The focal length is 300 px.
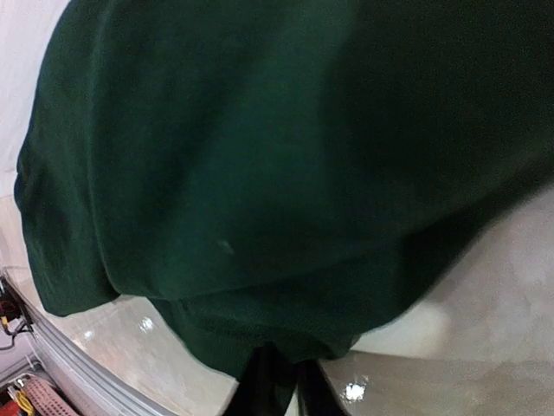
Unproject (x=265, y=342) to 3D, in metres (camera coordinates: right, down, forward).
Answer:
(-0.004, 0.044, 0.089)

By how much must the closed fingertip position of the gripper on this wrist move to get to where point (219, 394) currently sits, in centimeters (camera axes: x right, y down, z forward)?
(-3.1, 4.3, 3.5)

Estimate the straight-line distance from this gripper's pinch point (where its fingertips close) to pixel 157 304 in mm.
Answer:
59

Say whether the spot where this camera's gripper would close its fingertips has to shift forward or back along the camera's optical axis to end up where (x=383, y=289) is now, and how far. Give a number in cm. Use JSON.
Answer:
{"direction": "back", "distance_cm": 2.2}

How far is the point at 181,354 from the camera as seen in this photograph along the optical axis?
0.427ft

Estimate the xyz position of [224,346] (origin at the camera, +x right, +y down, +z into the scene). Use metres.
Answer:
(-0.020, 0.052, 0.100)

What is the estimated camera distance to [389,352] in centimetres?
7.9

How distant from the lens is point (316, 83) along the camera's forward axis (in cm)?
5.7

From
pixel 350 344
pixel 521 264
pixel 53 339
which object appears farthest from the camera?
pixel 53 339

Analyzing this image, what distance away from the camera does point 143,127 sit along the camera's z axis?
7.7cm

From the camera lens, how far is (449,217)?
0.06m

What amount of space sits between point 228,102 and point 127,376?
0.23 meters

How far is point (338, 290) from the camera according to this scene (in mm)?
74

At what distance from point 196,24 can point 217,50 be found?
10 mm

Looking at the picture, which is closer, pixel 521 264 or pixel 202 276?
pixel 521 264

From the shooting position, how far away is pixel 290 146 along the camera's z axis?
0.06m

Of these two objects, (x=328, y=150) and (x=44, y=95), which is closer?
(x=328, y=150)

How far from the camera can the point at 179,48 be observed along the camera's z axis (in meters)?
0.07

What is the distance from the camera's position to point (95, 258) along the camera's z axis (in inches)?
4.25

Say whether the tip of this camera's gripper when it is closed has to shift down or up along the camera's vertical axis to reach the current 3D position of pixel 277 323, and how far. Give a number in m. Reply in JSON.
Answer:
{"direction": "up", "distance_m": 0.018}

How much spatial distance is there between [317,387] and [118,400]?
0.30 metres

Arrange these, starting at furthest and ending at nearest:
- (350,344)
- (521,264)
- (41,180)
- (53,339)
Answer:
(53,339)
(41,180)
(350,344)
(521,264)

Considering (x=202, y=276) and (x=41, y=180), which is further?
(x=41, y=180)

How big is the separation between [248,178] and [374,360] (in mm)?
68

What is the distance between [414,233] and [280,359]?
55 mm

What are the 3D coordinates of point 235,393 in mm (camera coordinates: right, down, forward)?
(-11, 47, 65)
